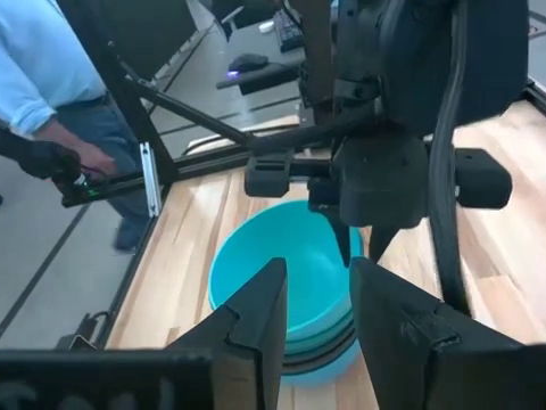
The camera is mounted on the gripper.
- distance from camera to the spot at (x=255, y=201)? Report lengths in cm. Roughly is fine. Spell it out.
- sixty-seven centimetres
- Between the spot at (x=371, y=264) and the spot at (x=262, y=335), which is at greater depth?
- the spot at (x=371, y=264)
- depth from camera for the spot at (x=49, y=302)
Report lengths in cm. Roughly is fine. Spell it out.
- one hundred ninety-two centimetres
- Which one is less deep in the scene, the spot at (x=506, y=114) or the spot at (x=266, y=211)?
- the spot at (x=266, y=211)
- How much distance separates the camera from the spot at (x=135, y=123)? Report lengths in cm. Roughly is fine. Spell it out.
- seventy-two centimetres
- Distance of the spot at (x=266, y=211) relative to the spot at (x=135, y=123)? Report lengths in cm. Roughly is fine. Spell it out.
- forty-six centimetres
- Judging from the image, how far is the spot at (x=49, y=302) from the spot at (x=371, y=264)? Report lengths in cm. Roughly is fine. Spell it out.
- two hundred twenty-three centimetres
